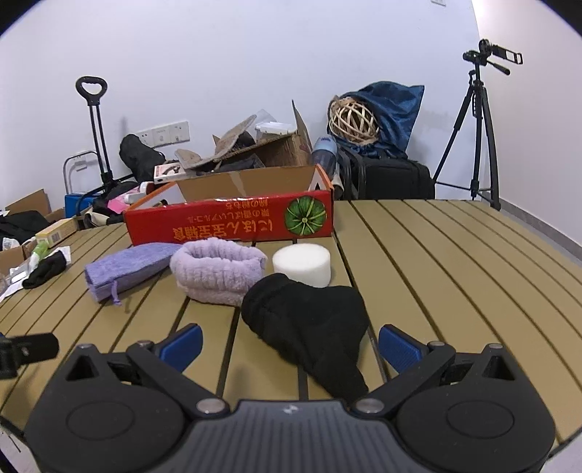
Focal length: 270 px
**Question:** From where this photo was taken, how far away is the spot at [333, 66]? No need to be exact. Write numbers in words.
**Answer:** Eighty-seven centimetres

**Question:** Depth reading at the spot at [106, 316]? No need to be exact. Write numbers in words.
**Answer:** Twenty-five centimetres

**Question:** Please tell me the depth of the spot at [271, 364] as seen from the camera. No need to be exact. Write numbers in words.
**Answer:** Twenty centimetres

**Question:** What's the range from the camera to the spot at [479, 78]? No need to be exact. Write numbers in words.
**Answer:** Sixty-three centimetres

**Question:** is the spot at [88, 103] closer than 39 centimetres to the camera
**Answer:** No

**Question:** What's the distance from my viewpoint to the spot at [420, 49]? No need to be exact. Write numbers in words.
**Answer:** Eighty-one centimetres

**Question:** Is the spot at [189, 269] at less than 46 centimetres from the camera?
**Answer:** Yes

